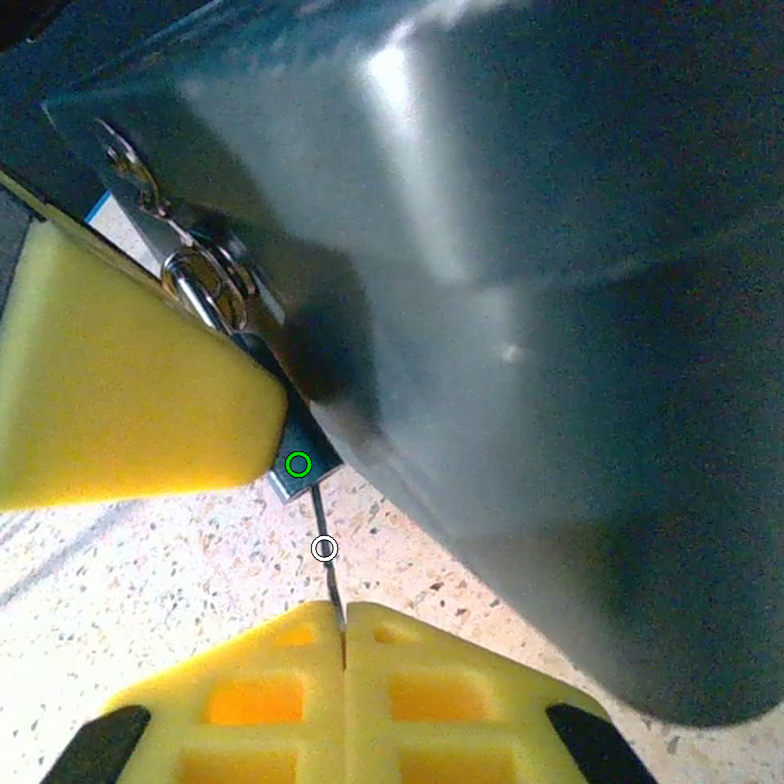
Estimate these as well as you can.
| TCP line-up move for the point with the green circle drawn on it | Left 7 millimetres, up 23 millimetres |
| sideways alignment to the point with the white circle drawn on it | Left 5 millimetres |
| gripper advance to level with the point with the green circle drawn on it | 10 millimetres |
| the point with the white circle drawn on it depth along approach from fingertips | 69 millimetres |
